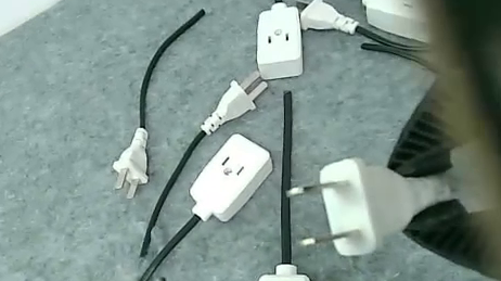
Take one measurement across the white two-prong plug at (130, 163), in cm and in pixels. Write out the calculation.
True size: about 2.2 cm
Edge pixels: (114, 163), (146, 163)
Size in the image = 146 - 114 = 32 px
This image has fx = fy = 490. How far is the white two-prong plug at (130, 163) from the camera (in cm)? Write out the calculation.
Depth = focal length * true size / size in the image = 490 * 2.2 / 32 = 33.7 cm
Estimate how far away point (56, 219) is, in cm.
34.2
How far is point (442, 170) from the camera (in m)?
0.142
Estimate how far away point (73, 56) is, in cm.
41.0
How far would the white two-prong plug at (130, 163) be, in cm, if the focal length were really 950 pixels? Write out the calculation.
Depth = focal length * true size / size in the image = 950 * 2.2 / 32 = 65.3 cm
